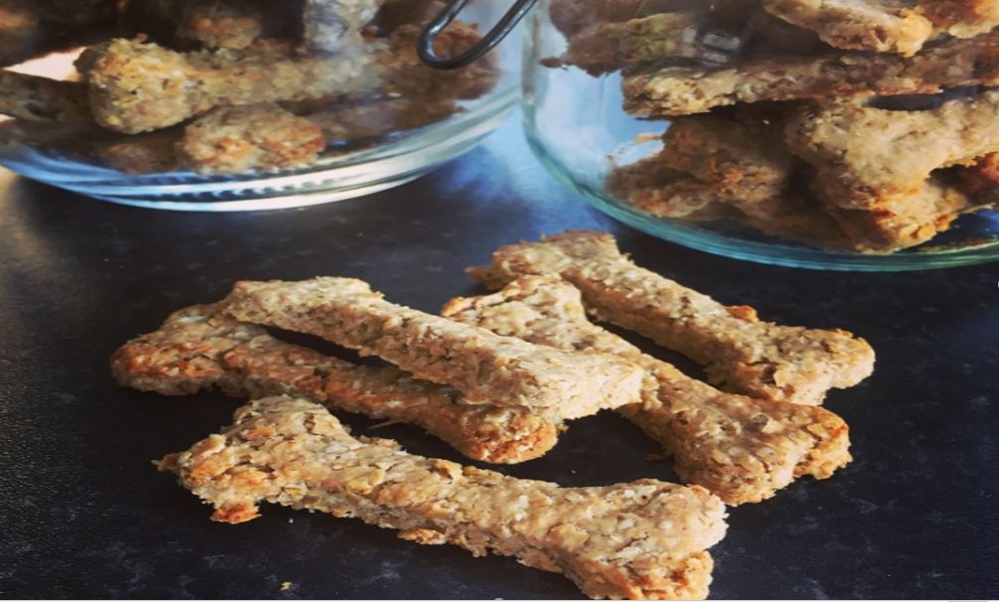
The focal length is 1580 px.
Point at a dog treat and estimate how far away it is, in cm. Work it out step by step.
Location: (459, 501)
Opposite edges: (167, 457), (710, 561)
Size in the image = √((710 - 167)² + (561 - 457)²) = 553 px
Physical size ≈ 8.0 cm
Depth = focal length · physical size / size in the image = 1580 · 8.0 / 553 = 22.9 cm
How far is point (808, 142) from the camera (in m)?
0.269
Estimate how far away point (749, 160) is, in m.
0.279
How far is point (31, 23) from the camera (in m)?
0.284
